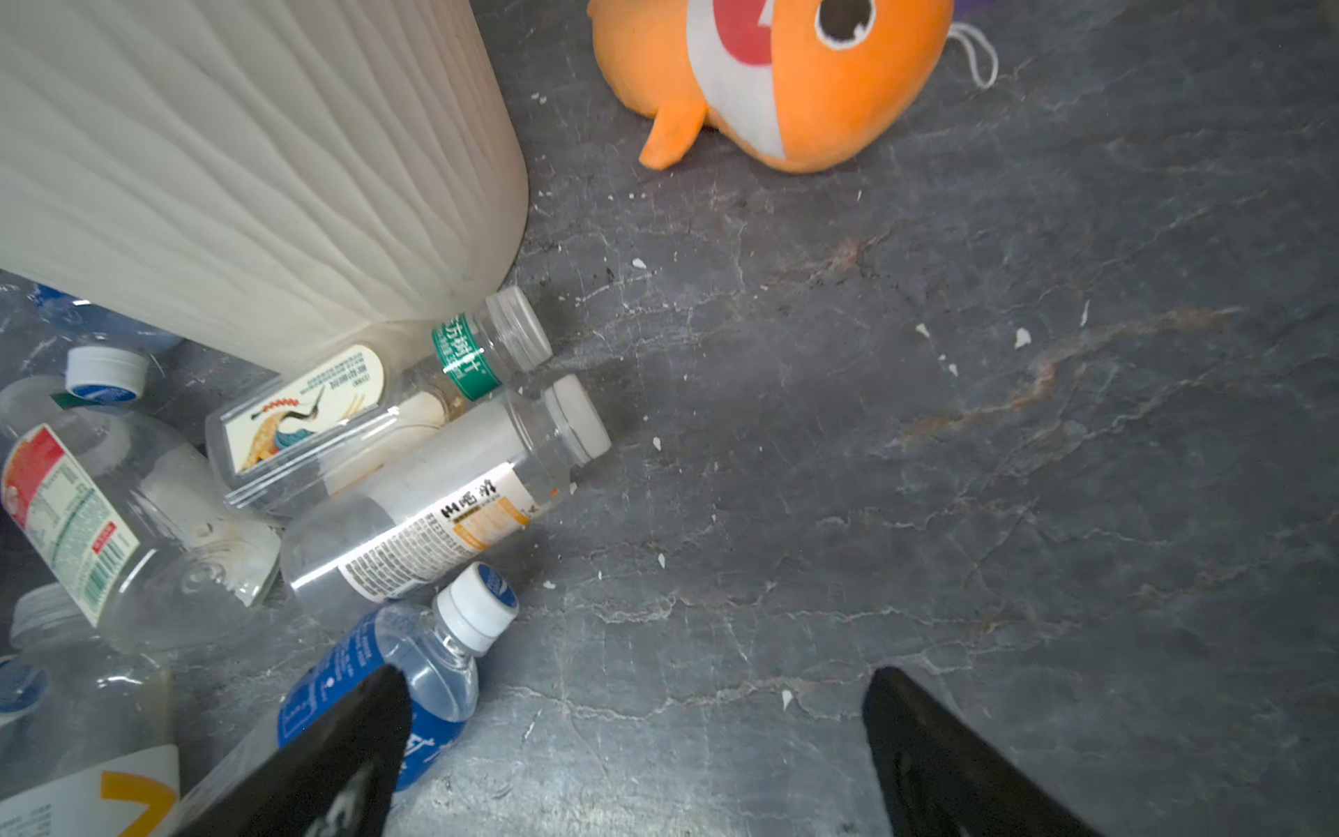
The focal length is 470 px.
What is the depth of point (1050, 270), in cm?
25.0
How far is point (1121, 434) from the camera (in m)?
0.224
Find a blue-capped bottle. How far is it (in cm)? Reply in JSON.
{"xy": [425, 640], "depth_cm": 19.4}
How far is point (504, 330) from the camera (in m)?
0.233
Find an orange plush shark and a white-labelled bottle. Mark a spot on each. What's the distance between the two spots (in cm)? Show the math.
Orange plush shark: at (802, 77), depth ≈ 21.2 cm
White-labelled bottle: at (411, 524), depth ≈ 20.0 cm
Offset in the image plane ≈ 25.3 cm
Depth offset = 21.2 − 20.0 = 1.2 cm
Distance = √(offset in the image plane² + depth offset²) = √(25.3² + 1.2²) = 25.3 cm
